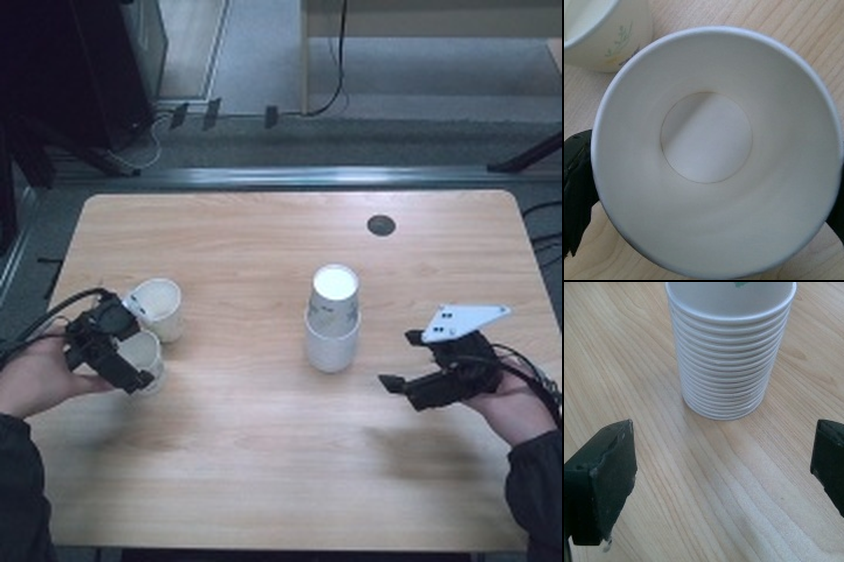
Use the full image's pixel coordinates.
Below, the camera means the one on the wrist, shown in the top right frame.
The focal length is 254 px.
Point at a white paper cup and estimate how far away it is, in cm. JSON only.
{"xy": [716, 153], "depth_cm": 13.9}
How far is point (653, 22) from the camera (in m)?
0.147
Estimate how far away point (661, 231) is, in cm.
8.5
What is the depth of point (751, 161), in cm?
12.6
